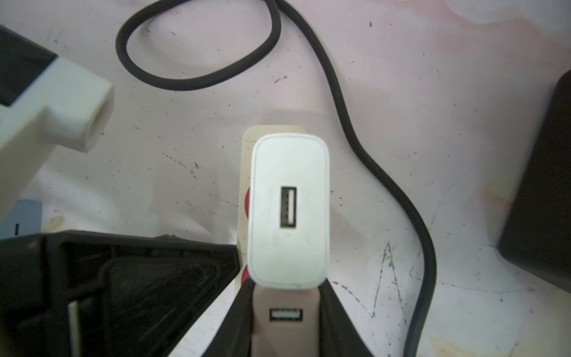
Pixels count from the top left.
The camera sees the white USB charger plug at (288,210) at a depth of 6.7 cm.
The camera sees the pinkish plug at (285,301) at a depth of 7.2 cm.
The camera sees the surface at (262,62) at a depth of 16.7 cm.
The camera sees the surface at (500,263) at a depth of 14.2 cm.
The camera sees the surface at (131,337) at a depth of 7.9 cm.
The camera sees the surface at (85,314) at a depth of 6.6 cm.
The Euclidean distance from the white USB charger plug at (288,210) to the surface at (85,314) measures 7.5 cm.
